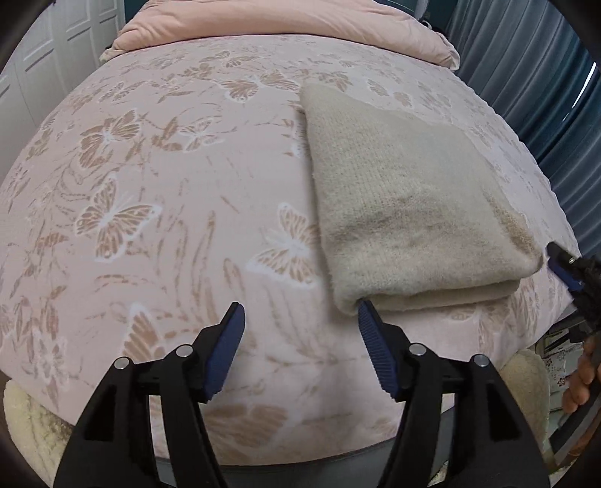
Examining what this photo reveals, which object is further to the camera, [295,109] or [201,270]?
[295,109]

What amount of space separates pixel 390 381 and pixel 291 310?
106mm

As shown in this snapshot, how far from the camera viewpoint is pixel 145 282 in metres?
0.155

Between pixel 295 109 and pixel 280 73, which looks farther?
pixel 280 73

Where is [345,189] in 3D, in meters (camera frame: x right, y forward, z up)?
(0.033, 0.164, 0.039)

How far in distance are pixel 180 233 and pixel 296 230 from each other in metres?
0.103

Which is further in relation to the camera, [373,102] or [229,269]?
[373,102]

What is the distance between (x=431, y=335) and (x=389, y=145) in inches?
6.84

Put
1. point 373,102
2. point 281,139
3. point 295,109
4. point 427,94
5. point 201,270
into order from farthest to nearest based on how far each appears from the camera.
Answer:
point 427,94 → point 373,102 → point 295,109 → point 281,139 → point 201,270

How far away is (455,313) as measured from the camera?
18.5 cm

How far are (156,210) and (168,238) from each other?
3.8 cm

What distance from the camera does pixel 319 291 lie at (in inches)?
6.96

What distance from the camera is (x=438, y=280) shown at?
0.143 metres

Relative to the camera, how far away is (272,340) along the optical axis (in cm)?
15.4

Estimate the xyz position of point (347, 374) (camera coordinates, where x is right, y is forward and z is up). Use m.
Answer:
(0.034, 0.150, -0.097)

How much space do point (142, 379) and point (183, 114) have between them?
1.107 feet

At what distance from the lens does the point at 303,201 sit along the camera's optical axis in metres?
0.219

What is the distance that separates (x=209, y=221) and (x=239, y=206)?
0.031 meters

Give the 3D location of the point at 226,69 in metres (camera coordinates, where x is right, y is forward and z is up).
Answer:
(-0.156, 0.366, 0.366)

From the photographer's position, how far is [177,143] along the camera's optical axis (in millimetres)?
238

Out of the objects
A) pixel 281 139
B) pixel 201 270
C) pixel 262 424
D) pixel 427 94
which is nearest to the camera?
pixel 262 424

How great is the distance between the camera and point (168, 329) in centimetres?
14.3

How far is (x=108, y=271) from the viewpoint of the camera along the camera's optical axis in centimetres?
15.1
